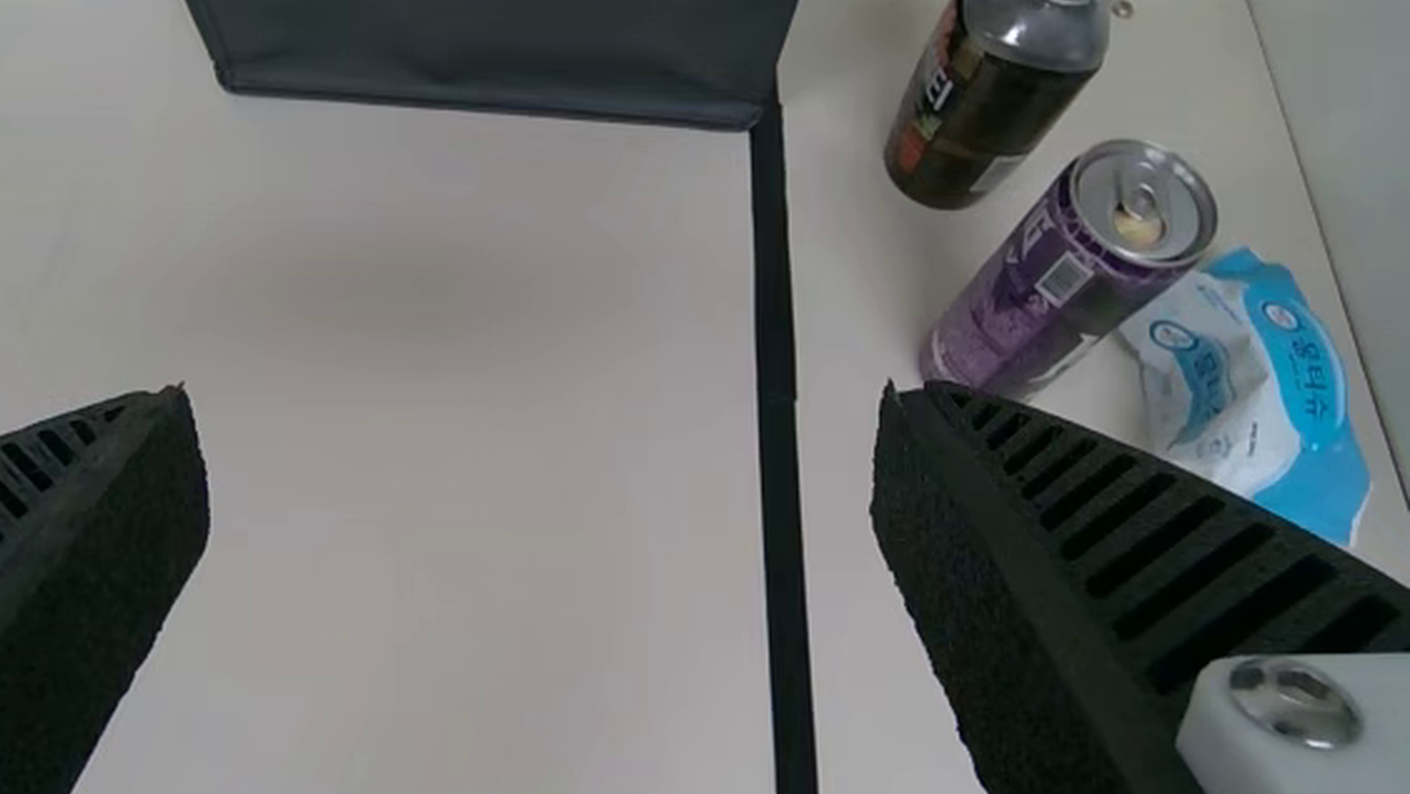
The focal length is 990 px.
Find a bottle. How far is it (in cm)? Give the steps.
Pixel: (1018, 43)
Edge pixels: (942, 15), (1080, 86)
Size in the image = √((1080 - 942)² + (86 - 15)²) = 155 px
Real size ≈ 6.9 cm
Distance = focal length · real size / size in the image = 990 · 6.9 / 155 = 44.1 cm
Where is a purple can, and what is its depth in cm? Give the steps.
Pixel: (1123, 224)
Edge pixels: (1015, 230), (1114, 329)
Size in the image = √((1114 - 1015)² + (329 - 230)²) = 140 px
Real size ≈ 5.3 cm
Distance = focal length · real size / size in the image = 990 · 5.3 / 140 = 37.5 cm
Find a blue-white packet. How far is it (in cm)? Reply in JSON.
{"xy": [1245, 389], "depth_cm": 42.7}
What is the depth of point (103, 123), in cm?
51.3
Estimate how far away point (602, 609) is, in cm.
42.7
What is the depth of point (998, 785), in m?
0.082
